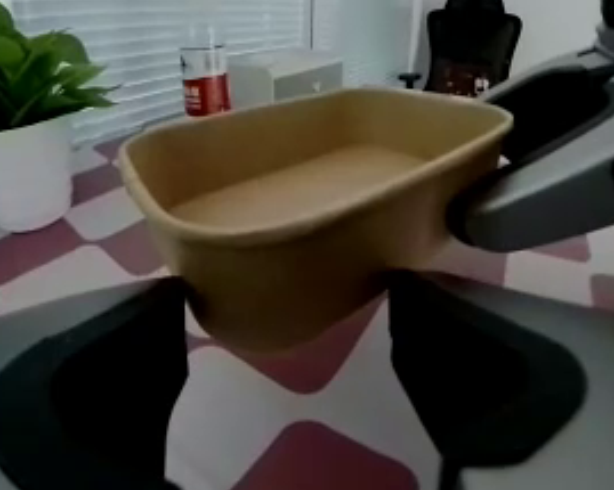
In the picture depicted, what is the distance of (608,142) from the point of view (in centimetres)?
9.4

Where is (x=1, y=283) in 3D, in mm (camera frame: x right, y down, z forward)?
(-212, 45, 205)

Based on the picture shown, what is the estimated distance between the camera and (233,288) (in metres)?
0.087

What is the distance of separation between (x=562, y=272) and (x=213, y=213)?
0.828ft

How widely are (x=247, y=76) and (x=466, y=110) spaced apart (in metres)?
0.421

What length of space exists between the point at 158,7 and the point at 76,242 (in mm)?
410

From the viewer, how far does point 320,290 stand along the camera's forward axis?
3.84 inches

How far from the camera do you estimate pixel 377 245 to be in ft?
0.332

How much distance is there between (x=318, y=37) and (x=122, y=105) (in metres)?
0.585

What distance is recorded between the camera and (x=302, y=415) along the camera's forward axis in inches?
6.63

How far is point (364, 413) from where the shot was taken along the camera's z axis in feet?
0.555

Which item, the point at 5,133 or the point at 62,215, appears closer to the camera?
the point at 5,133

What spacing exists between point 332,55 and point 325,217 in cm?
66.7

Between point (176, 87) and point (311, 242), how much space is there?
565 millimetres

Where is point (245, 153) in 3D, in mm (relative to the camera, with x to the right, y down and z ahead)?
(-27, -38, 142)

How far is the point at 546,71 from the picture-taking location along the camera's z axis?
148 mm

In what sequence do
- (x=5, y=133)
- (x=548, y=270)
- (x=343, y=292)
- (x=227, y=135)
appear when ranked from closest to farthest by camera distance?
(x=343, y=292), (x=227, y=135), (x=5, y=133), (x=548, y=270)

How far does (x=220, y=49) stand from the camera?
0.370 m

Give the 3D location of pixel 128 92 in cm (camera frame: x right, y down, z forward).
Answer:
(-27.9, -22.0, 45.3)

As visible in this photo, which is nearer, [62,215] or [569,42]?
[62,215]

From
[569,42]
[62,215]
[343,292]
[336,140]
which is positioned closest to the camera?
[343,292]

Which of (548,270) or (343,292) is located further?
(548,270)

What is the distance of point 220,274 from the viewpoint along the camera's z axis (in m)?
0.084
